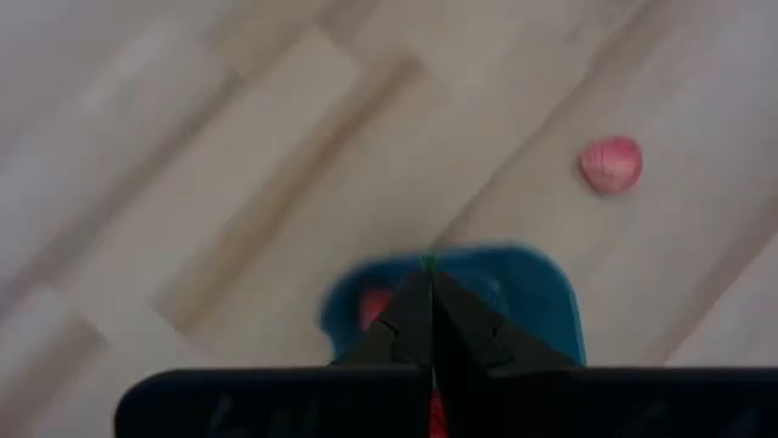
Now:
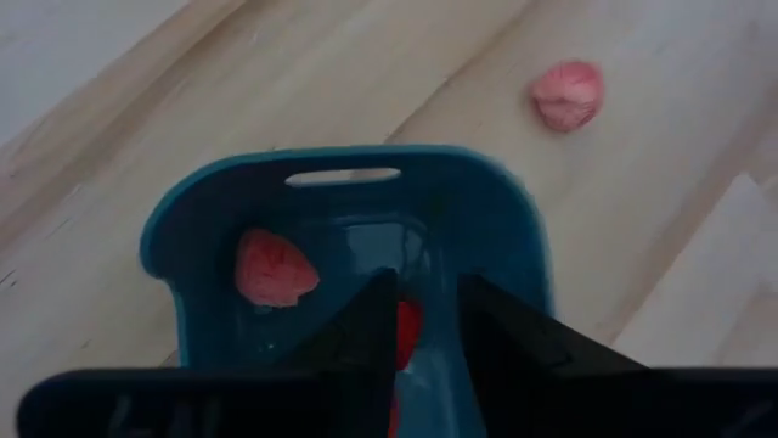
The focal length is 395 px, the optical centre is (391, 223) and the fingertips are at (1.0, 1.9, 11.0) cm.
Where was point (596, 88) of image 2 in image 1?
[634, 161]
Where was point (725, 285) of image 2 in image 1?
out of view
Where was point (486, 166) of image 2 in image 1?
[537, 257]
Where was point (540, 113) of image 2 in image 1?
[588, 179]
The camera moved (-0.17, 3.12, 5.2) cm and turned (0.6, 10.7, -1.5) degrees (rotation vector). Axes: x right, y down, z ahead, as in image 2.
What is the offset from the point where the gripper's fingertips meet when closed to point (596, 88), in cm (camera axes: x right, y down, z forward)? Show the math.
In image 1: (634, 161)
Lens distortion: small
Without the rotation = (634, 161) rotated by (-0.6, -10.7, 1.5) degrees = (543, 175)
Disparity in y = 175 - 88 = 87 px
Pixels from centre = 175 - 223 = -48 px
Depth = (focal length * move down - pixels from centre * move ahead) / disparity = (395 * 3.12 - (-48) * 5.2) / 87 = (1232.4 - (-249.6)) / 87 = 1482 / 87 = 17.0 cm
Right of the camera = (x - centre x) * depth / focal length = (596 - 391) * 17.0 / 395 = 8.8 cm
Down from the camera = (y - centre y) * depth / focal length = (88 - 223) * 17.0 / 395 = -5.8 cm
From the fingertips = (right, down, depth) - fingertips = (8.8, -5.8, 17.0) - (1.0, 1.9, 11.0) = (7.8, -7.7, 6.0) cm
If I closed now, would that point be between the fingertips? no
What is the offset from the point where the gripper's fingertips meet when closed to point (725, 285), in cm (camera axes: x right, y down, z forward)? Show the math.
In image 1: out of view, so can't triangulate
Estimated depth ~ 19.6 cm
Right of the camera ~ 16.8 cm
Down from the camera ~ 3.1 cm
From the fingertips = (right, down, depth) - fingertips = (16.8, 3.1, 19.6) - (1.0, 1.9, 11.0) = (15.8, 1.2, 8.6) cm
If I closed now, would that point be between the fingertips? no
